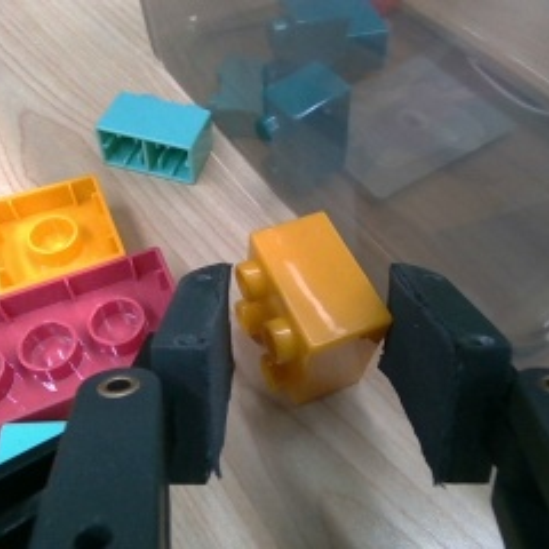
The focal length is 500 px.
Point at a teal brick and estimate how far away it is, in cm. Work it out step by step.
Pixel: (154, 136)
Endpoints: (97, 121), (210, 149)
Apparent size = sqrt((210 - 97)^2 + (149 - 121)^2) = 116 px
True size: about 3.6 cm
Distance from the camera = focal length * true size / apparent size = 500 * 3.6 / 116 = 15.5 cm
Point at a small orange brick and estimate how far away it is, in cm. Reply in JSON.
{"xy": [316, 305], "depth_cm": 8.6}
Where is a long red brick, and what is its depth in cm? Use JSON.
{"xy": [30, 348], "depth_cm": 11.6}
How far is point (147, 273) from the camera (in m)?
0.132
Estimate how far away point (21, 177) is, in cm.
15.8
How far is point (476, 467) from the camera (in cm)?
7.4
